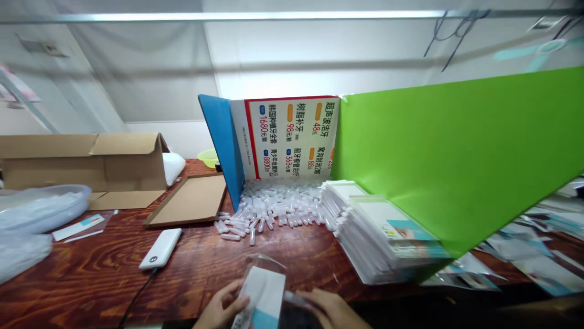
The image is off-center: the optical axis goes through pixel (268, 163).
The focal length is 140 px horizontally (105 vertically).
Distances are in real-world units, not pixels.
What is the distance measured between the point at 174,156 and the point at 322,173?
101.2 cm

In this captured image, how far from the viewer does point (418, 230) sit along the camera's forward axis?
32.2 cm

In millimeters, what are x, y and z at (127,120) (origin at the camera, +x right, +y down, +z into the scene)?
(-1628, -663, 1662)

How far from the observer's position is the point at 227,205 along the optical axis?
0.72 metres

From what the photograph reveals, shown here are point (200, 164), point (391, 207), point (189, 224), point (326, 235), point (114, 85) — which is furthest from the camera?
point (114, 85)

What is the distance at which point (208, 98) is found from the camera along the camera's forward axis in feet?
1.34

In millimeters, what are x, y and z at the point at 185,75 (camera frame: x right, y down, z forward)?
(-861, -1220, 1507)

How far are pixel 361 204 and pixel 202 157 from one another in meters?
1.12

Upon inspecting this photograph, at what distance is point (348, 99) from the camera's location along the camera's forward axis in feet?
1.80

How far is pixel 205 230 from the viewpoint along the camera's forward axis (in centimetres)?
57.0

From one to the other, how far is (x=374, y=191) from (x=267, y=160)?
51.6 centimetres

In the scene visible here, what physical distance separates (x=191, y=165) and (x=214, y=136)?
924mm

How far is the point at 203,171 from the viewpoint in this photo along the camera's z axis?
112.3 cm

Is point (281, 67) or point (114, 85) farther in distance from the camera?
point (114, 85)

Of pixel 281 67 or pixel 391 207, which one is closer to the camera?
pixel 391 207

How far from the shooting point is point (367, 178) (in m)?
0.52

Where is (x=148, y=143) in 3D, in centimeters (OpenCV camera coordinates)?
(-64.2, -14.2, 77.1)

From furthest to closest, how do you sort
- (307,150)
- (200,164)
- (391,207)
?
(200,164), (307,150), (391,207)

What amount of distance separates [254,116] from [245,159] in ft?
1.00

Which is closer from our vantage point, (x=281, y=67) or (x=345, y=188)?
(x=345, y=188)

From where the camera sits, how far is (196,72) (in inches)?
59.66

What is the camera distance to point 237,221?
1.947ft

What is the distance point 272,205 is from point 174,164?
76.4cm
